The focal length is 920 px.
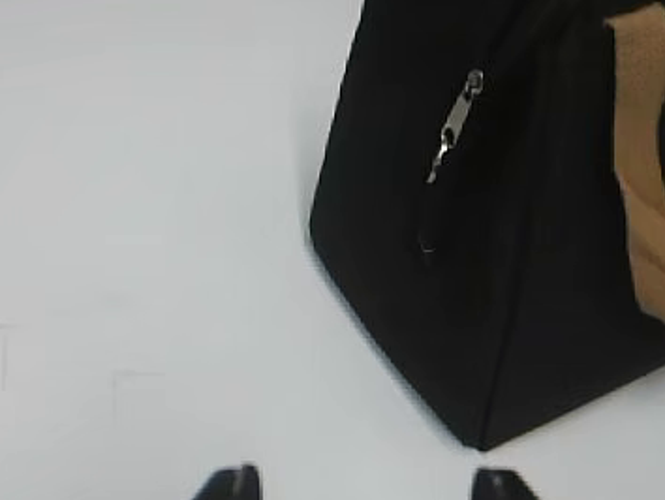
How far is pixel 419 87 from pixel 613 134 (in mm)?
77

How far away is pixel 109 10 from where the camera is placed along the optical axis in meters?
0.64

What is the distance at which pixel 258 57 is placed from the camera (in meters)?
0.60

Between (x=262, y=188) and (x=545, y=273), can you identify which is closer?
(x=545, y=273)

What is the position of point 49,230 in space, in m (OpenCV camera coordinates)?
(-0.149, -0.010, 0.492)

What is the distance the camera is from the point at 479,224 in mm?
340

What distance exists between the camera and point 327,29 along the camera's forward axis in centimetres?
62.5

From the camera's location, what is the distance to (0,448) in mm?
402

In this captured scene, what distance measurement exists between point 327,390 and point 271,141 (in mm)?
179

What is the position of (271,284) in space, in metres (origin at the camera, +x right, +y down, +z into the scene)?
(-0.031, 0.018, 0.470)

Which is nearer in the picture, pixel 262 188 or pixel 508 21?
pixel 508 21

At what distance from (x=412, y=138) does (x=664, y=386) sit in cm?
17.8

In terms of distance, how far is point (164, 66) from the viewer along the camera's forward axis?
23.33 inches

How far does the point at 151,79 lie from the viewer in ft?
1.91

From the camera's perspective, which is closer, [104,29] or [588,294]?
[588,294]

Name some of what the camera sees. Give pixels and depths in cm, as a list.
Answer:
- black bag (572, 203): 31.8 cm

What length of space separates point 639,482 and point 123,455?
22.4 cm

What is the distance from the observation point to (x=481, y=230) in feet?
1.12
